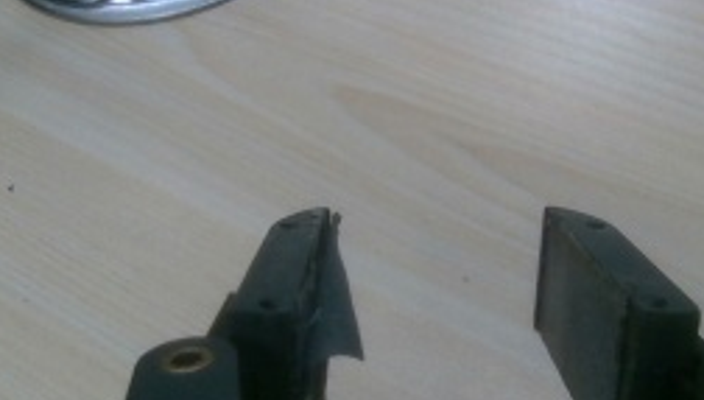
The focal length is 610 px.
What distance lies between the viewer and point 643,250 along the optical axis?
0.183m

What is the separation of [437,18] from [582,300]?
0.587 feet

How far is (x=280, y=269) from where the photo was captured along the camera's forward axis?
0.084 m

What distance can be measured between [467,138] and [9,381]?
16.2 centimetres

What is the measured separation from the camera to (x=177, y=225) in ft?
0.668

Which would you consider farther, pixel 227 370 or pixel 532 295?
pixel 532 295

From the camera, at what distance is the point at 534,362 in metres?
0.169

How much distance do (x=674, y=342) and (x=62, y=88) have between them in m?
0.234

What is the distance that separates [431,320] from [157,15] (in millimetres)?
167

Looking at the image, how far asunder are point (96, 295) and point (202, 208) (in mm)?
42

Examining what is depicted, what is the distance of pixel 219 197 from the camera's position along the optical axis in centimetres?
20.7

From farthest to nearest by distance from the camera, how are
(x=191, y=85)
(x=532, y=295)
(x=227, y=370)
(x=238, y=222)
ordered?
(x=191, y=85) > (x=238, y=222) > (x=532, y=295) > (x=227, y=370)

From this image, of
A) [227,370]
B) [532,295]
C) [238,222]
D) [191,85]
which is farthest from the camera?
[191,85]

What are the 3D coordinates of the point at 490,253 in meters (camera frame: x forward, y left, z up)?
(0.187, -0.043, -0.017)

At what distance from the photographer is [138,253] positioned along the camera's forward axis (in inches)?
7.85

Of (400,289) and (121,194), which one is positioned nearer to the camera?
(400,289)

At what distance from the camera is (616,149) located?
0.662ft

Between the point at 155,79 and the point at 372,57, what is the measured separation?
0.274 ft

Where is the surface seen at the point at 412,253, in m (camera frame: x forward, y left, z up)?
(0.190, -0.019, -0.017)

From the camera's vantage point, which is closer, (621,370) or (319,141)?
(621,370)

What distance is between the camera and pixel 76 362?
183 mm

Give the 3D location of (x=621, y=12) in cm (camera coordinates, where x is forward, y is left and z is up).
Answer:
(23.2, -10.5, 7.3)

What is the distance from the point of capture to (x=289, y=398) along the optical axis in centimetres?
7.5
